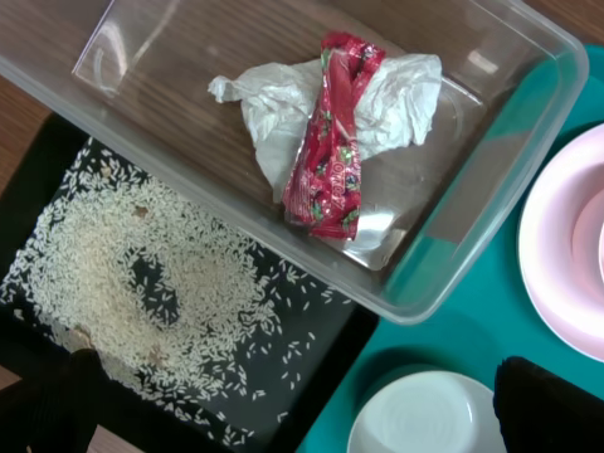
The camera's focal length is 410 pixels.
What's the range from the camera to point (x=307, y=132)?
=> 268 mm
From where this photo was taken, how far away is point (x=321, y=105)?
=> 257 mm
How far does point (x=571, y=300) lie from the point of view of this shot?
=> 313 mm
Report the depth value at point (x=171, y=356).
=> 323 mm
